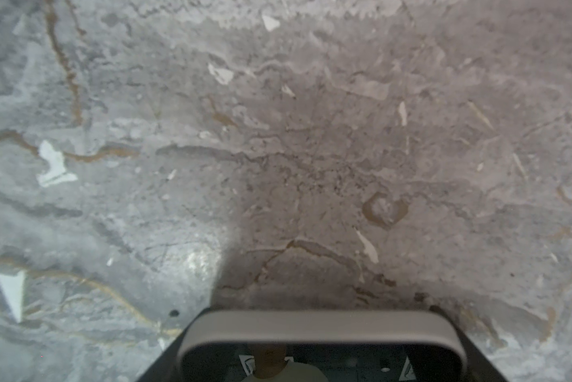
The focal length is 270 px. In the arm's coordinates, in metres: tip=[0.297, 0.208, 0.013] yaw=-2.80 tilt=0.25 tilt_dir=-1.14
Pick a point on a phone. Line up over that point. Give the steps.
Phone: pixel (210, 371)
Going straight down, the gripper lands at: (315, 318)
Error right in the picture ≈ -0.027 m
Error up in the picture ≈ 0.004 m
Picture right, in the arm's axes = (cos(yaw), sin(yaw)) = (cos(-2.80), sin(-2.80)) = (-0.942, -0.335)
Picture up, in the arm's axes = (-sin(yaw), cos(yaw)) = (0.335, -0.942)
Move = error right × picture right + error up × picture up = -0.027 × (-0.942, -0.335) + 0.004 × (0.335, -0.942) = (0.027, 0.005) m
Goal = tip + move = (0.297, 0.208) + (0.027, 0.005) = (0.324, 0.213) m
Length of the move = √(0.027² + 0.005²) = 0.027 m
Lined up before the move (within 0.02 m)? 0.027 ≥ 0.02, so no
